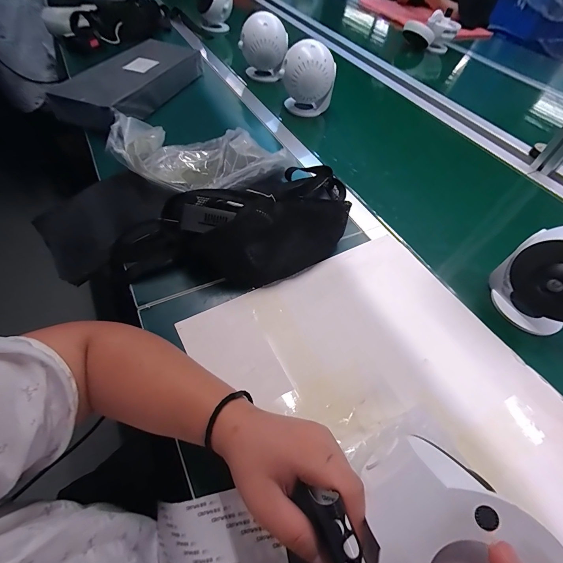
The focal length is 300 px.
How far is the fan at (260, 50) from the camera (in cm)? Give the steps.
Edges: (263, 10), (264, 82)
Real size ≈ 17.9 cm
Size in pixels = √((264 − 263)² + (82 − 10)²) = 72 px
Distance = focal length × real size ÷ size in pixels = 300 × 17.9 ÷ 72 = 74.6 cm
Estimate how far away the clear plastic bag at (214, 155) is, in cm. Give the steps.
Edges: (106, 139), (294, 164)
Real size ≈ 30.7 cm
Size in pixels = √((294 − 106)² + (164 − 139)²) = 190 px
Distance = focal length × real size ÷ size in pixels = 300 × 30.7 ÷ 190 = 48.5 cm
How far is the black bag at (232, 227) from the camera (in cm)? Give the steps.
Edges: (113, 262), (351, 206)
Real size ≈ 33.7 cm
Size in pixels = √((351 − 113)² + (262 − 206)²) = 244 px
Distance = focal length × real size ÷ size in pixels = 300 × 33.7 ÷ 244 = 41.4 cm
